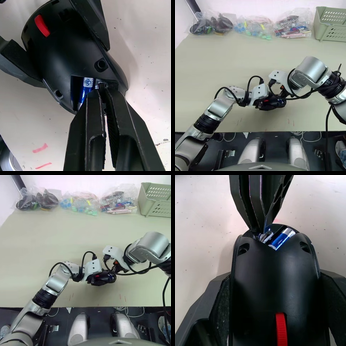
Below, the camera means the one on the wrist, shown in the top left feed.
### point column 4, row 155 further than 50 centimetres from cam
No

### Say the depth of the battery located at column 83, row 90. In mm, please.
112 millimetres

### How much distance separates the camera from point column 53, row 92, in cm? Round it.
11 centimetres

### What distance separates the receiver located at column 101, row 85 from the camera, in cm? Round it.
10 centimetres

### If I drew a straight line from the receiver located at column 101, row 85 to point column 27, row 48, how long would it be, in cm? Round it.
7 centimetres

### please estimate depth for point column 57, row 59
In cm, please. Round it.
11 centimetres

